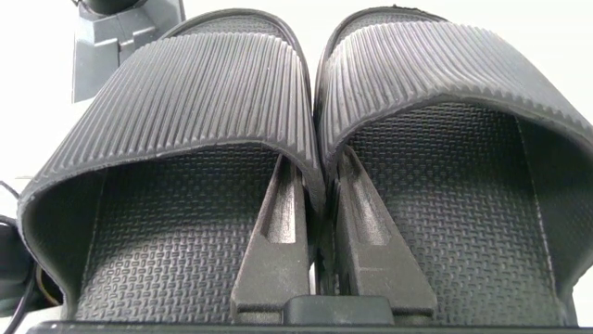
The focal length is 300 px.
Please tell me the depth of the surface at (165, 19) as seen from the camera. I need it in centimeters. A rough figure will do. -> approx. 39cm
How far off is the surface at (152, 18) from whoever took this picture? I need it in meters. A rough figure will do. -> approx. 0.39m
